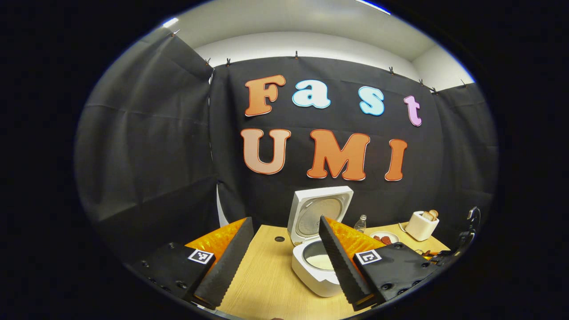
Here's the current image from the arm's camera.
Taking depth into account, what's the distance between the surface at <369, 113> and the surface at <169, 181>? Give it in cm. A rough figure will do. Approx. 117 cm
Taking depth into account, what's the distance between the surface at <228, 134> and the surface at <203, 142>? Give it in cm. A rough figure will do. Approx. 19 cm
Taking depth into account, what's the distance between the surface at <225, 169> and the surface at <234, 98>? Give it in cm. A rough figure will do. Approx. 57 cm
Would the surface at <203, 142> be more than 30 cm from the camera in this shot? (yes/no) Yes
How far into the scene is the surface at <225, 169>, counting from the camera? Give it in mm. Approx. 929 mm
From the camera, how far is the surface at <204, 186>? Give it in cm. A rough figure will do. Approx. 78 cm
